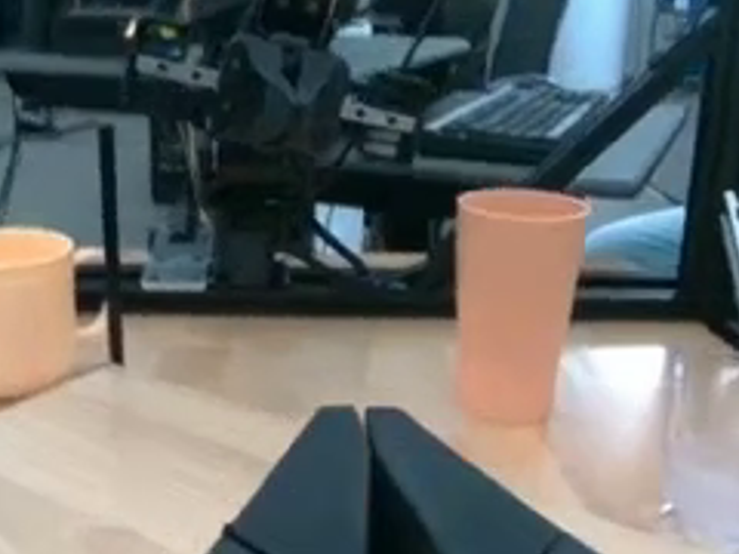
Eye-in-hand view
### To carry something from the orange cup at pixel (521,229) over to the orange handled mug at pixel (7,327), which direction in the camera image does the arm travel, left or right?
left

### In this photo, which way should my eyes move to go from the orange handled mug at pixel (7,327) to the orange cup at pixel (521,229), right or left?
right

